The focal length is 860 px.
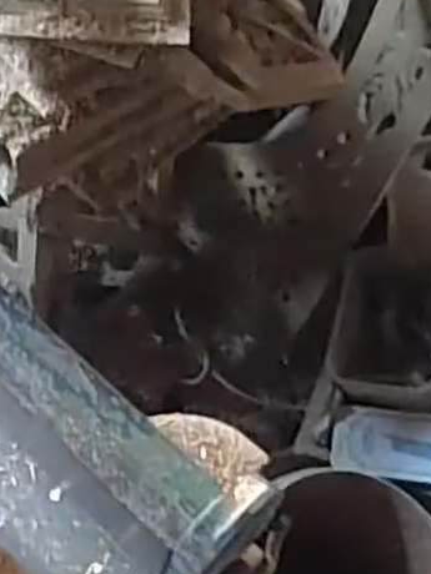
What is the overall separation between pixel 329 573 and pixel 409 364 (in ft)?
0.993

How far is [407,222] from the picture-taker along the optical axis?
1448 millimetres

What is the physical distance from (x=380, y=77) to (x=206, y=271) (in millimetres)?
554

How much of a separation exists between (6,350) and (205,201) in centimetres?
96.8

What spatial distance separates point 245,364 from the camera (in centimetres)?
161.8

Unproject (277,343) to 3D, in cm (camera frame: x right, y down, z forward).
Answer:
(10.7, 9.9, 154.6)

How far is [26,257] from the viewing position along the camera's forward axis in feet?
3.897

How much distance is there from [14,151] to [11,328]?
1.074 feet

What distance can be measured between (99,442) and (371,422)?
0.754m

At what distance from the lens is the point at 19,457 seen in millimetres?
660

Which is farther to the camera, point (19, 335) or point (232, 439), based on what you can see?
point (232, 439)

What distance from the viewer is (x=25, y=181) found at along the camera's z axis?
899mm

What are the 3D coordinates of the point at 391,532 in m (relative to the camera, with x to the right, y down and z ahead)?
(0.237, 0.334, 1.220)

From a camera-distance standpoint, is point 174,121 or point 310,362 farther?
point 310,362

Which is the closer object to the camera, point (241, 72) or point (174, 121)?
point (241, 72)

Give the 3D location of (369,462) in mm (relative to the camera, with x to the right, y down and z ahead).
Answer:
(206, 239, 1214)

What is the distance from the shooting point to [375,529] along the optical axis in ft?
3.970

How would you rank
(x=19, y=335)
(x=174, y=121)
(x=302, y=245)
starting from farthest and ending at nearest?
(x=302, y=245), (x=174, y=121), (x=19, y=335)

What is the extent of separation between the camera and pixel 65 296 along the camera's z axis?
4.478ft

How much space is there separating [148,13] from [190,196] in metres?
0.809

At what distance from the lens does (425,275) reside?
1.252 m

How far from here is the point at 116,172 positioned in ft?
3.177

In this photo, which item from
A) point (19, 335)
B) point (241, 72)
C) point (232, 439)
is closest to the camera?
point (19, 335)
